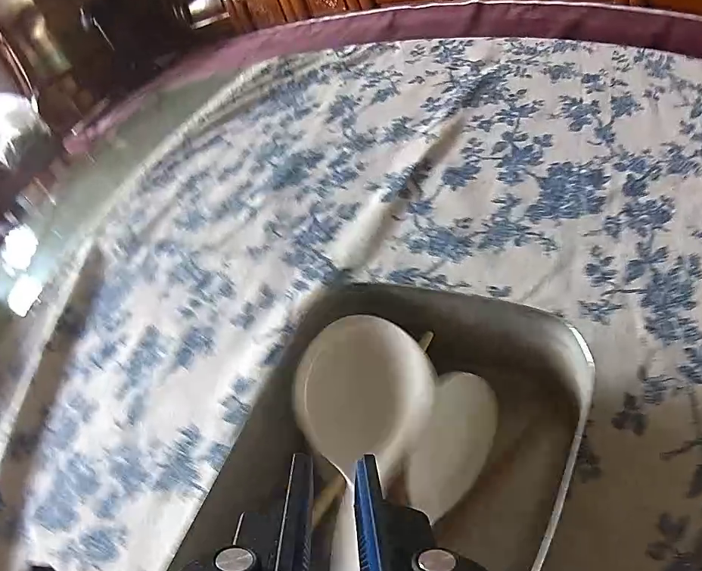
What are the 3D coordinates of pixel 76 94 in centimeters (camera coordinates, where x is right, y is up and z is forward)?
(-96.2, 72.9, 136.8)

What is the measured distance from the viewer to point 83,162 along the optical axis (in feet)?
2.291

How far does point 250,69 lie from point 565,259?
58.7 centimetres

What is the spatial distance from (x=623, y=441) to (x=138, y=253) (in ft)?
1.330

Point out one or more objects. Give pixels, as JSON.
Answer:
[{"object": "chopstick", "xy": [328, 501]}, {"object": "white spoon", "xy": [356, 391]}, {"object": "tray", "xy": [568, 451]}]

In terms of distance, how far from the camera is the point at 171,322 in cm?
31.9

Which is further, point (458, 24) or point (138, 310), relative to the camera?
point (458, 24)

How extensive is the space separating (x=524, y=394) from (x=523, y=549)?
2.72 inches

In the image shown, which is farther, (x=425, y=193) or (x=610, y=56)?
(x=610, y=56)

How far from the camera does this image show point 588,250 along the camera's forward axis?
246mm

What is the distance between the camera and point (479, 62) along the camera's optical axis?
1.447ft

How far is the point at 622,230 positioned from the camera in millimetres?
246

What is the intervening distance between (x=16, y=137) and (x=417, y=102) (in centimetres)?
165.7

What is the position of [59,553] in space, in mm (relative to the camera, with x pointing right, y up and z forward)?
(-186, -163, 216)

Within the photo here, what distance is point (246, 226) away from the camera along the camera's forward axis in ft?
1.192

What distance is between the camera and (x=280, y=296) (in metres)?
0.297

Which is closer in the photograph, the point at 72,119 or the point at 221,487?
the point at 221,487

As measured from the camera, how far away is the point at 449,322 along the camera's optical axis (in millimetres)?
196
